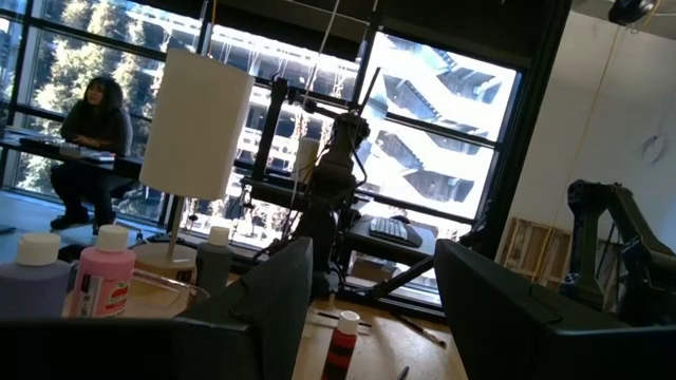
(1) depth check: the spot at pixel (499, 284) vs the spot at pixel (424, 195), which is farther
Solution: The spot at pixel (424, 195), it's more distant.
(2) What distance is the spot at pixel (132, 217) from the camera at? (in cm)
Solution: It's 324 centimeters away.
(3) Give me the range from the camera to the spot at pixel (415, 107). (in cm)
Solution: Approximately 344 centimeters.
